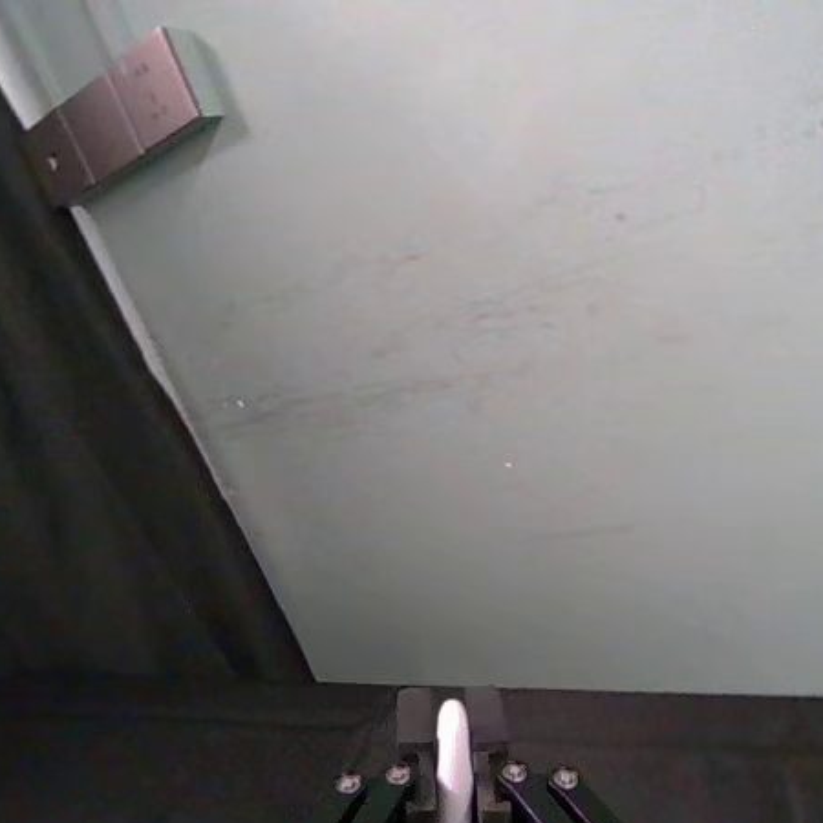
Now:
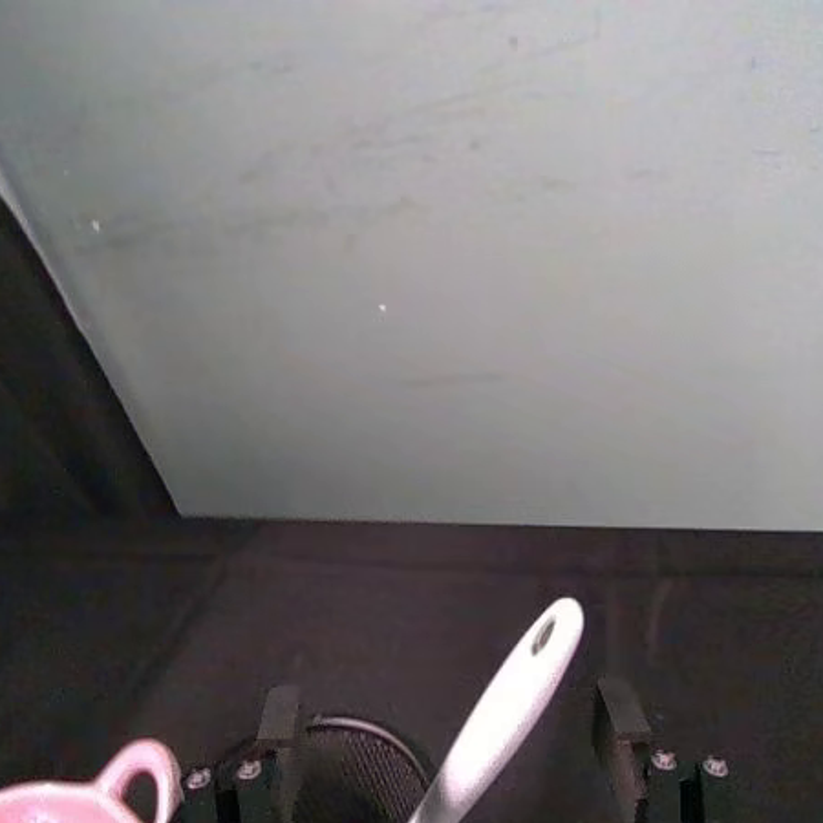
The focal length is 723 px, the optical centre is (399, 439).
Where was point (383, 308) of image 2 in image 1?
[509, 465]
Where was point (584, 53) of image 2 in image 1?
[691, 220]
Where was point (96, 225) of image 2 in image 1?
[240, 404]
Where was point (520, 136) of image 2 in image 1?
[635, 298]
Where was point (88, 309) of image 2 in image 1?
[232, 479]
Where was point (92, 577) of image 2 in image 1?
[241, 747]
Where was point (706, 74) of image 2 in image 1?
[818, 227]
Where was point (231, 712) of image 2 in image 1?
out of view
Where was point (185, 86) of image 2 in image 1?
[320, 280]
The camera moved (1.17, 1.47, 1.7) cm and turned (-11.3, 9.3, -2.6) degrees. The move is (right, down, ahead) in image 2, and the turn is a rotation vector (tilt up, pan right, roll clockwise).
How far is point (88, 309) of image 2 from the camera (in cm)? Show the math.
Same point in image 1: (232, 479)
Lens distortion: small
Corrected for the turn = (232, 479) rotated by (11.3, -9.3, 2.6) degrees = (101, 323)
Shift in y = 323 - 309 = 14 px
Pixels from centre = 323 - 439 = -116 px
Depth = (focal length * move down - pixels from centre * move ahead) / shift = (723 * 1.47 - (-116) * 1.7) / 14 = (1062.81 - (-197.2)) / 14 = 1260.01 / 14 = 90.0 cm
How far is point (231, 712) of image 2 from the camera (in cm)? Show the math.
Same point in image 1: out of view, so can't triangulate
Depth by eye: about 39.0 cm
